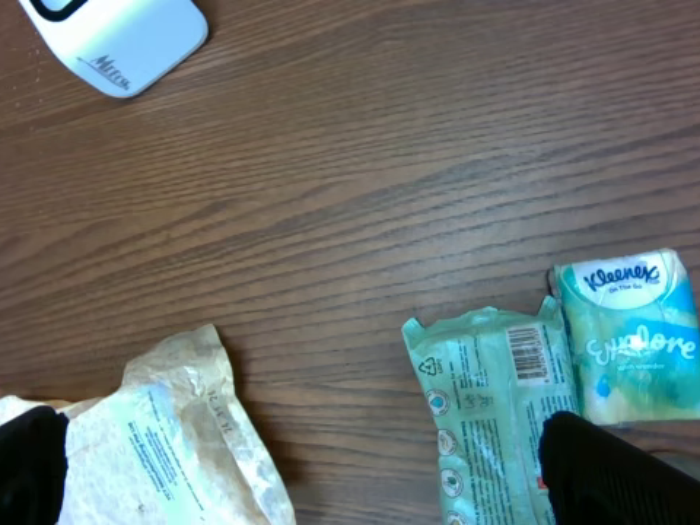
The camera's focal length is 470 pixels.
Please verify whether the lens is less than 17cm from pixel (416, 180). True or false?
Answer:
false
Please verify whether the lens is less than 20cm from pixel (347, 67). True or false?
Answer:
false
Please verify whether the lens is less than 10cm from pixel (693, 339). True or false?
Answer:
false
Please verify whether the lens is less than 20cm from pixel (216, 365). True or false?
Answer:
false
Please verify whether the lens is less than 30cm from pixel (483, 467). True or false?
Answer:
true
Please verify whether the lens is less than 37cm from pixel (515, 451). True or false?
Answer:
true
